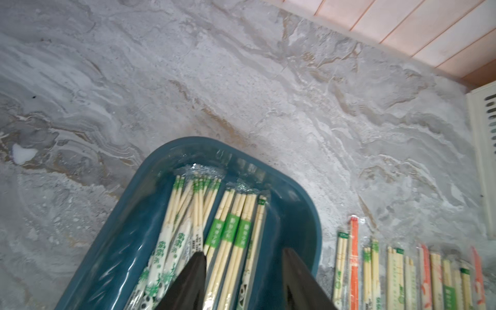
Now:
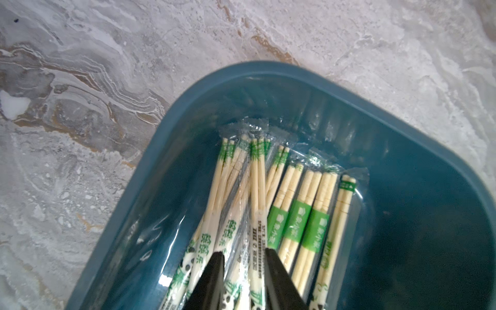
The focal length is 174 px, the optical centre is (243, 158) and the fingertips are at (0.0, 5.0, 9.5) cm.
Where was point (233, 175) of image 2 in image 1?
[184, 199]
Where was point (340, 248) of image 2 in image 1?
[257, 244]
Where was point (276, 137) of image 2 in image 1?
[215, 172]
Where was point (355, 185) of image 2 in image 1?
[265, 201]
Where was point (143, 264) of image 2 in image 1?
[116, 267]
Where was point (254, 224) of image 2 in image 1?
[193, 237]
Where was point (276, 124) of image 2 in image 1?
[214, 165]
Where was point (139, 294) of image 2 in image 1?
[111, 291]
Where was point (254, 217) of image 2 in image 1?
[193, 232]
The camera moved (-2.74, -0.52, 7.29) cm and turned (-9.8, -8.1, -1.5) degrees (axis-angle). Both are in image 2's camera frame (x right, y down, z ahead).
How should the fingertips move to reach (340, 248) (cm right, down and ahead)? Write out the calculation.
Same point in image 1: (257, 244)
Lens distortion: small
Without the rotation = (257, 244) rotated by (9.8, 8.1, 1.5) degrees = (279, 211)
Shift in x = 279 - 340 = -61 px
Pixels from centre = 279 - 243 = 36 px
Depth = (focal length × move right - pixels from centre × move ahead) / shift = (174 × (-2.74) - 36 × 7.29) / (-61) = (-476.76 - 262.44) / (-61) = -739.2 / (-61) = 12.1 cm
Right of the camera ≈ 6.7 cm
Down from the camera ≈ 5.8 cm
From the fingertips = (right, down, depth) - fingertips = (6.7, 5.8, 12.1) - (0.0, 5.0, 9.5) = (6.7, 0.8, 2.6) cm
Between the fingers? no
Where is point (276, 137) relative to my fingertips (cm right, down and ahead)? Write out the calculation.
Same point in image 1: (215, 172)
Lens distortion: small
Without the rotation = (215, 172) rotated by (9.8, 8.1, 1.5) degrees = (240, 142)
Shift in x = 240 - 276 = -36 px
Pixels from centre = 240 - 243 = -3 px
Depth = (focal length × move right - pixels from centre × move ahead) / shift = (174 × (-2.74) - (-3) × 7.29) / (-36) = (-476.76 - (-21.87)) / (-36) = -454.89 / (-36) = 12.6 cm
Right of the camera = (x - centre x) × depth / focal length = (276 - 243) × 12.6 / 174 = 2.4 cm
Down from the camera = (y - centre y) × depth / focal length = (137 - 158) × 12.6 / 174 = -1.5 cm
From the fingertips = (right, down, depth) - fingertips = (2.4, -1.5, 12.6) - (0.0, 5.0, 9.5) = (2.4, -6.5, 3.1) cm
Between the fingers? no
